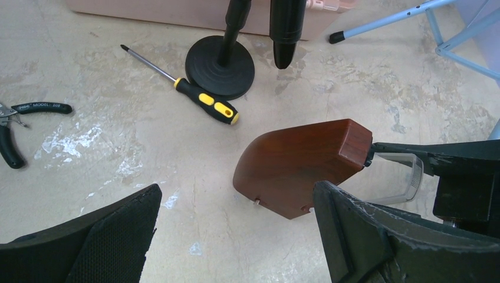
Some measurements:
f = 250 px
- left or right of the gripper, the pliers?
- Easy: left.
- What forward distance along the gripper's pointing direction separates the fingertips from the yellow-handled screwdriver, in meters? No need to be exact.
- The yellow-handled screwdriver: 0.20 metres.
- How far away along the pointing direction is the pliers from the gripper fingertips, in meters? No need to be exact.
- Roughly 0.16 metres.
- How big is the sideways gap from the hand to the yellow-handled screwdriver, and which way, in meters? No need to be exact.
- Best guess: 0.05 metres left.
